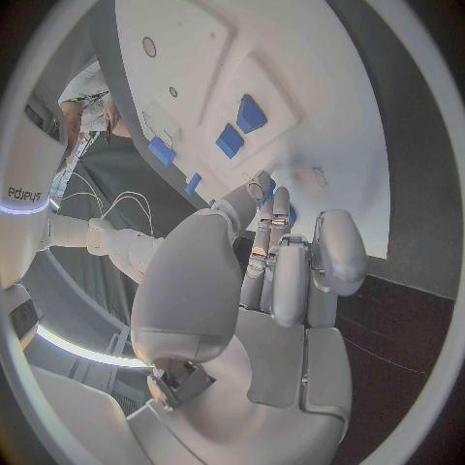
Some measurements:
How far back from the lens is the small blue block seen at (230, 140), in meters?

0.114 m

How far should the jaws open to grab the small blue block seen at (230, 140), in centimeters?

2.1 cm

